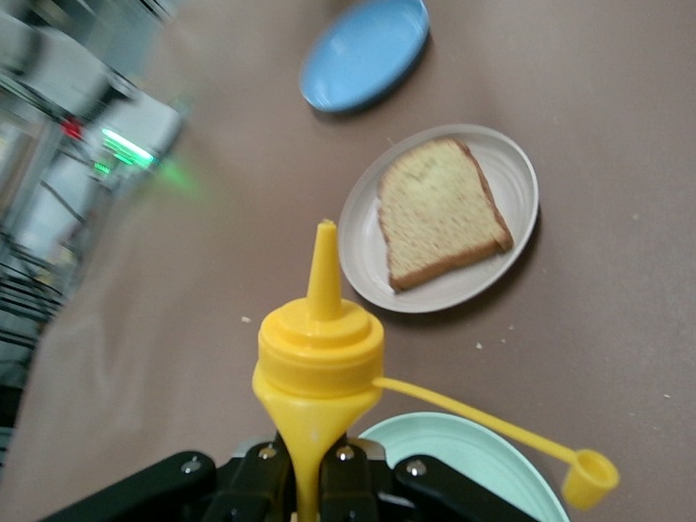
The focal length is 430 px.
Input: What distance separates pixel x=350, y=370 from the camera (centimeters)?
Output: About 11.6 centimeters from the camera.
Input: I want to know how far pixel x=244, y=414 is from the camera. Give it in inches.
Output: Close to 18.0 inches.
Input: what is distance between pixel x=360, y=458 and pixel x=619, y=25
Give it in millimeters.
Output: 486 millimeters or so.
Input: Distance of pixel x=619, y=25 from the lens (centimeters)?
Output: It's about 41.5 centimeters away.
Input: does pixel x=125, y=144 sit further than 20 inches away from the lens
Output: Yes
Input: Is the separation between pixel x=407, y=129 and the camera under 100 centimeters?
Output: Yes
